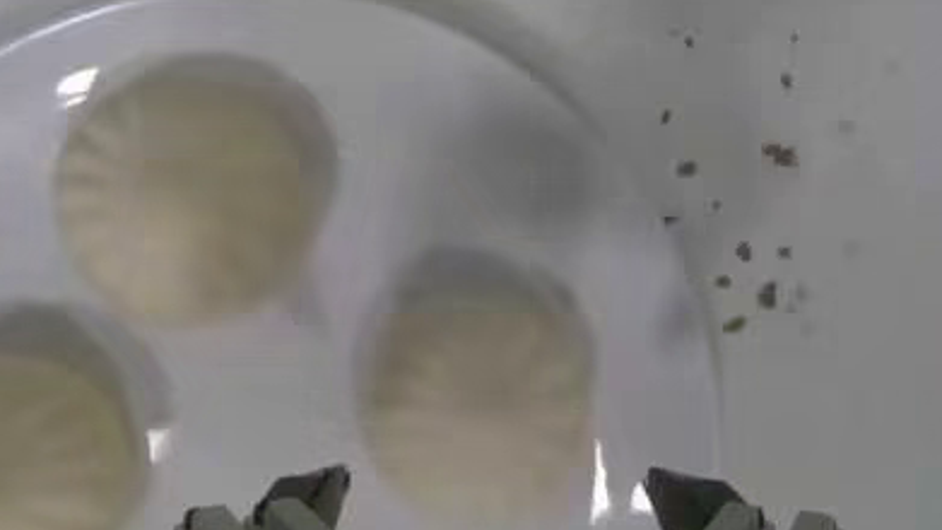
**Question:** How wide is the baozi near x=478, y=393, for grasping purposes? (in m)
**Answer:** 0.084 m

